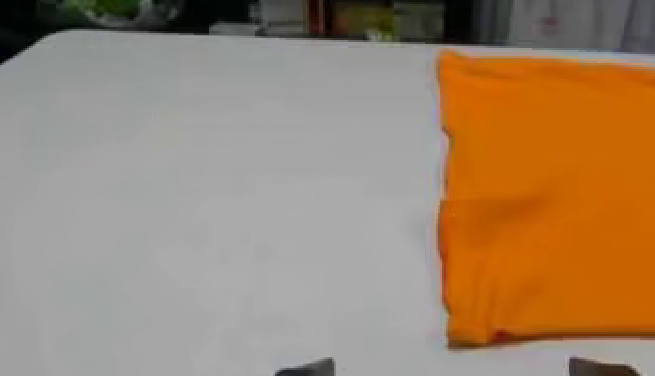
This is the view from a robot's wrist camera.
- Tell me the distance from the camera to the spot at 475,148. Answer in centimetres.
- That's 50.5 centimetres.
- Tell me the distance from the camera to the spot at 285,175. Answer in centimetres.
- That's 48.4 centimetres.
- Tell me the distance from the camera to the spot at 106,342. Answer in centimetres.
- That's 33.8 centimetres.
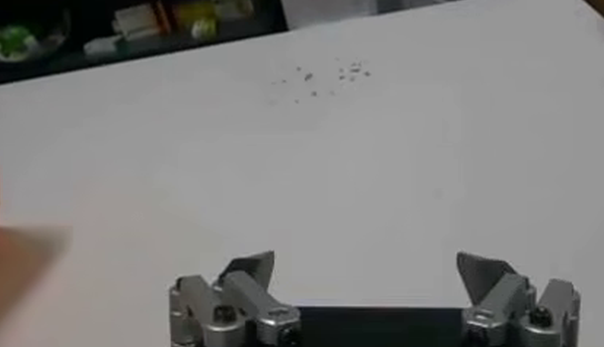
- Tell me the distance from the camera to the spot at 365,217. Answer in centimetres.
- That's 35.6 centimetres.
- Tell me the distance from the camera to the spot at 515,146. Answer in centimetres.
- That's 37.4 centimetres.
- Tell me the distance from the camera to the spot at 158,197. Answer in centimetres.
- That's 44.1 centimetres.
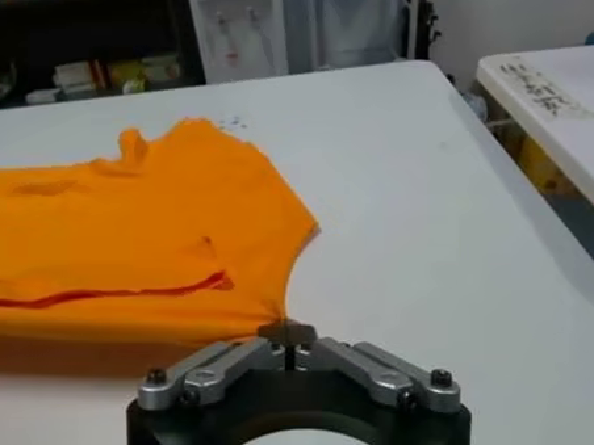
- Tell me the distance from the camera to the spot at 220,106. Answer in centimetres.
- That's 60.6 centimetres.
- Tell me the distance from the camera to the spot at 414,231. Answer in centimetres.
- That's 35.5 centimetres.
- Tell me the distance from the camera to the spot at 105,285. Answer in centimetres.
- That's 31.2 centimetres.
